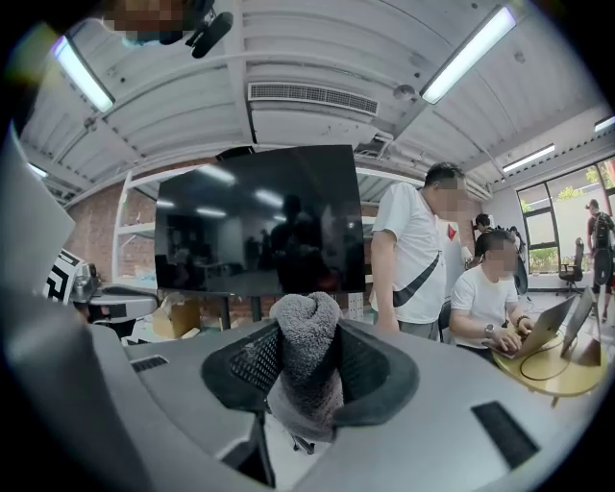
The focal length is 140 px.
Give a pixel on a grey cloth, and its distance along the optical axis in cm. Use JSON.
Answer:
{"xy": [306, 370], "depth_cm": 8.6}

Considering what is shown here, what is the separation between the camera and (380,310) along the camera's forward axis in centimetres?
45.4

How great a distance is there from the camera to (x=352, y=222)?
603 mm

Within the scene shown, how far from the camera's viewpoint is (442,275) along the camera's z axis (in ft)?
1.67

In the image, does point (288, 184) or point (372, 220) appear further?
point (372, 220)

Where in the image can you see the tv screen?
[258,216]

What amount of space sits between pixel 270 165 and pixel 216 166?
33.7 cm

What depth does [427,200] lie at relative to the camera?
0.55m

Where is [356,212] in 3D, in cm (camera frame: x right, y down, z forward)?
(19.1, -14.0, 60.6)

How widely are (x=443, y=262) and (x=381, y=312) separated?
0.39 m

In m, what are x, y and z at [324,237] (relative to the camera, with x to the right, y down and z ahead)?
(0.050, -0.031, 0.605)

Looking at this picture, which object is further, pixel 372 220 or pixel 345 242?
pixel 372 220

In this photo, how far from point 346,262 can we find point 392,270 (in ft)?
0.61

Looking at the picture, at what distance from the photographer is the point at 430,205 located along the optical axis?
21.60 inches

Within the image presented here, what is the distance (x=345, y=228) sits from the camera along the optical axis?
60.3 centimetres

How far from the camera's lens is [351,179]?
615 millimetres

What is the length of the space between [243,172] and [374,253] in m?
0.71

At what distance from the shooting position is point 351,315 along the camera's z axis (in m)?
0.85
